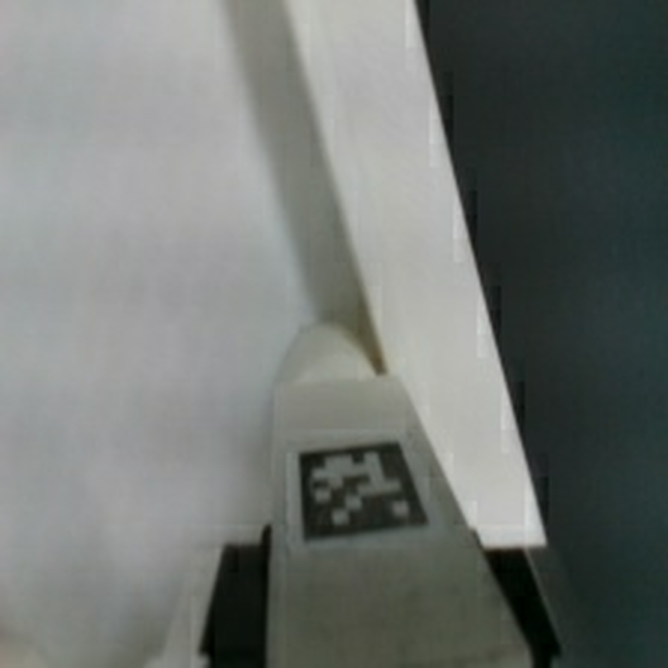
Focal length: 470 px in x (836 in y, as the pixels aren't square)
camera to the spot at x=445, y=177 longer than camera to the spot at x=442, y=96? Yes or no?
no
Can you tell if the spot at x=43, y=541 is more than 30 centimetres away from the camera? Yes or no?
no
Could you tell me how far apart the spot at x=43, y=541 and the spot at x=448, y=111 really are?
Around 14.4 centimetres, point to point.
